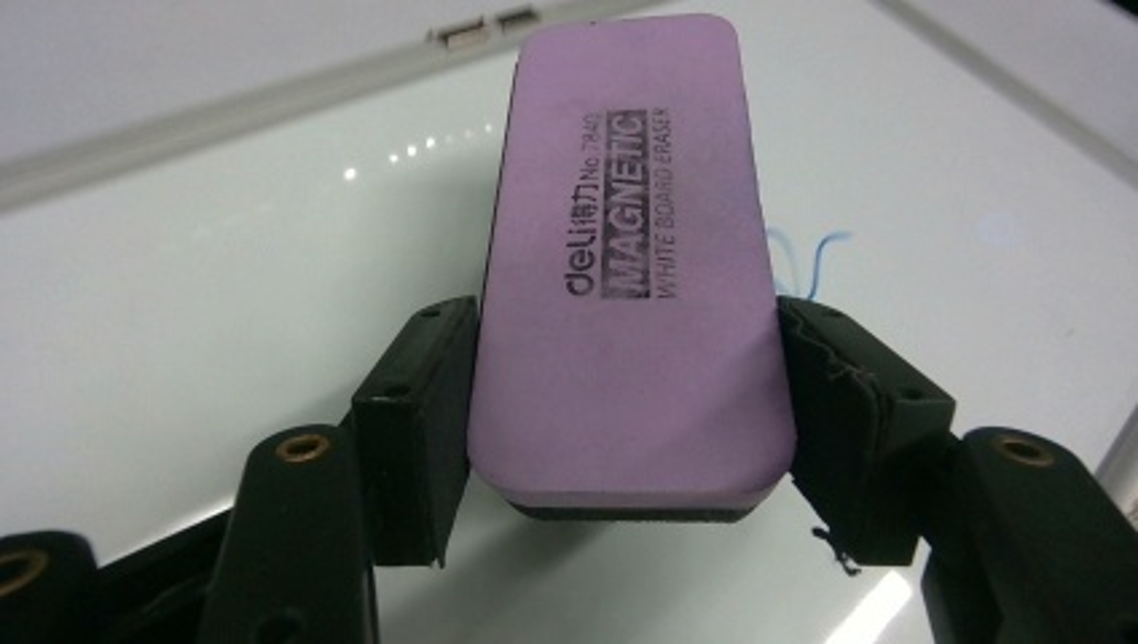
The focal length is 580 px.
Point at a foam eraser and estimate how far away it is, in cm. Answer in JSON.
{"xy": [634, 419], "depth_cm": 8.9}
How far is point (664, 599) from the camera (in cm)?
13.3
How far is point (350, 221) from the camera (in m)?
0.169
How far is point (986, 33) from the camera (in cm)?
31.7
